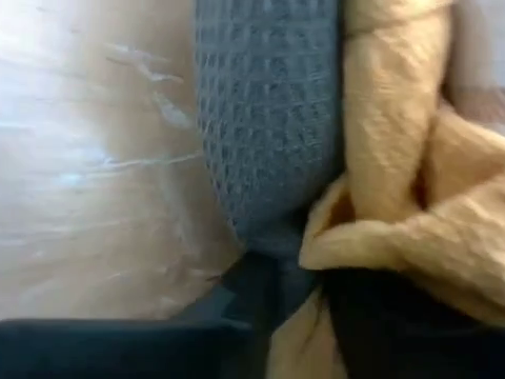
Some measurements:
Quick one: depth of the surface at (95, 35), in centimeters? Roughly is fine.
8 cm
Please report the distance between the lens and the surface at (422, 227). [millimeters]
70 mm
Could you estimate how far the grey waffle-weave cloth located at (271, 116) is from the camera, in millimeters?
77 mm
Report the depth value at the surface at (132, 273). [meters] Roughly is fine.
0.08 m
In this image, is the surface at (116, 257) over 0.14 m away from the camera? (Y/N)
N
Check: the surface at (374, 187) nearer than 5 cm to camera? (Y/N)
N
